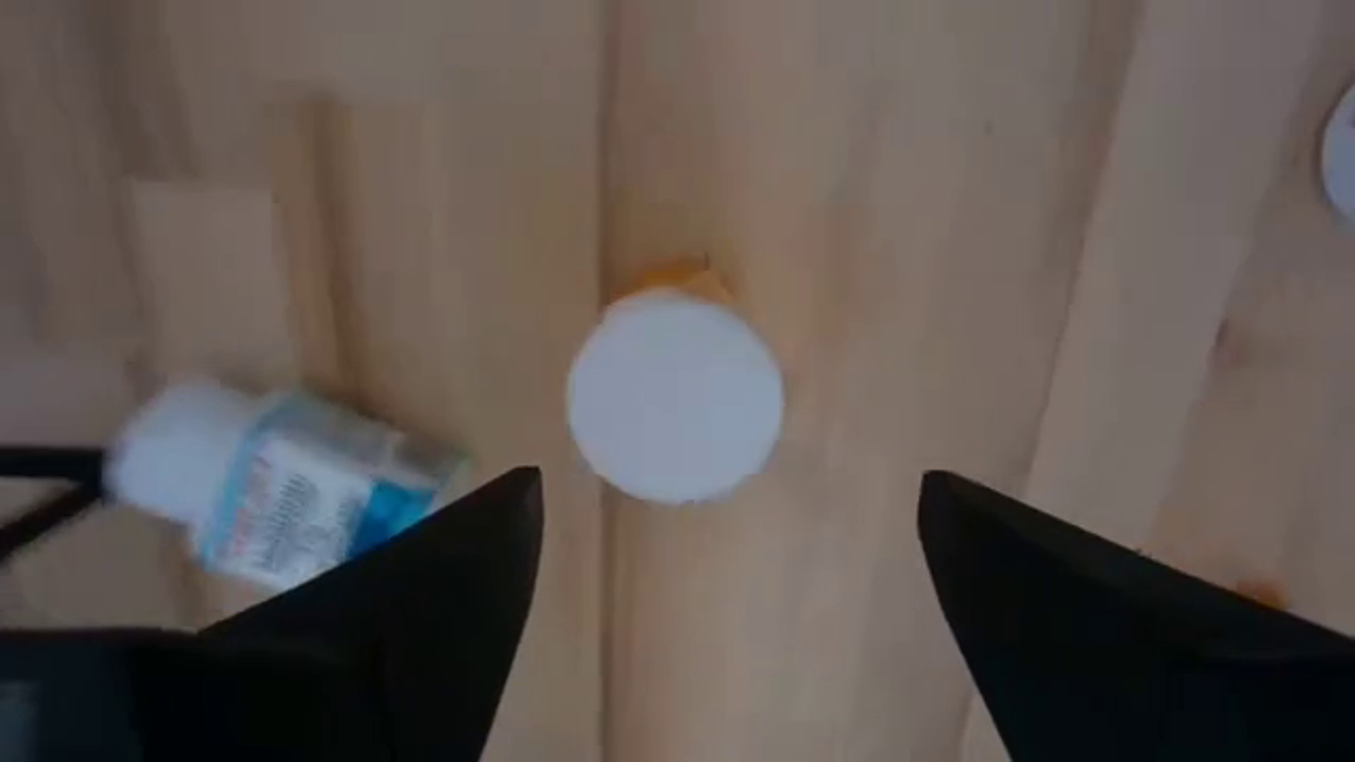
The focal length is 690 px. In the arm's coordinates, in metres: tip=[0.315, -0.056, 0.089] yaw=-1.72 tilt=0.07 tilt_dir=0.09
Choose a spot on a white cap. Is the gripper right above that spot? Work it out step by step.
White cap: at (674, 377)
Where the gripper would land: (734, 436)
Offset right in the image ≈ -0.012 m
Offset up in the image ≈ 0.013 m
Image right, in the arm's axes = (cos(yaw), sin(yaw)) = (cos(-1.72), sin(-1.72)) = (-0.149, -0.989)
Image up, in the arm's axes = (-sin(yaw), cos(yaw)) = (0.989, -0.149)
Move = offset right * image right + offset up * image up = -0.012 * (-0.149, -0.989) + 0.013 * (0.989, -0.149) = (0.015, 0.010) m
Goal = tip + move = (0.315, -0.056) + (0.015, 0.010) = (0.330, -0.046) m
Length of the move = sqrt(0.015^2 + 0.010^2) = 0.018 m
Lined up (within 0.02 m)? 0.018 < 0.02, so yes
